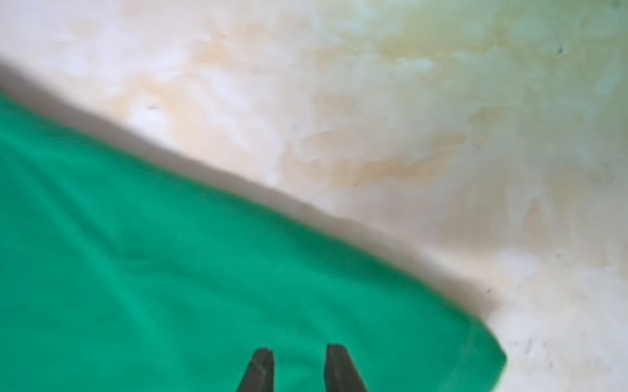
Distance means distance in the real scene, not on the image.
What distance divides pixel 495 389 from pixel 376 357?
0.054 metres

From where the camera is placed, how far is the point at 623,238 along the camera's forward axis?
14.2 cm

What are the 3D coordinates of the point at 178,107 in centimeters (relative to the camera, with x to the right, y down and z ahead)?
(-6.6, -4.0, 15.4)

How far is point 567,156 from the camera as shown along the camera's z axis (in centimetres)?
14.2

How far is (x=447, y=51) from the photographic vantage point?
14.3 centimetres

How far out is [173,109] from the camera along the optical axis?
154mm

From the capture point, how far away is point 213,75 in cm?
15.2

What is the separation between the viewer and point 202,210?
0.150m

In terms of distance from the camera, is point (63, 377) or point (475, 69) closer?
point (475, 69)

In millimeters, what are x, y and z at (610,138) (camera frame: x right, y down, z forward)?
(122, -22, 140)

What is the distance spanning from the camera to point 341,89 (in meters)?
0.148

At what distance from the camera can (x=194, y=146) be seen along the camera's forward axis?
15.5 cm

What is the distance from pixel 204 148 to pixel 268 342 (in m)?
0.092

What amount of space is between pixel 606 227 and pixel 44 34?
0.906 feet

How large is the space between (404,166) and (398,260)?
0.040m

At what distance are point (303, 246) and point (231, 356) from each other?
2.48 inches

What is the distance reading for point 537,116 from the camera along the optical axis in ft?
0.465

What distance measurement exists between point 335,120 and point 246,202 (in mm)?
55

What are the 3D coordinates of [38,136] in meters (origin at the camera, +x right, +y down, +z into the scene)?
(-0.136, -0.027, 0.151)
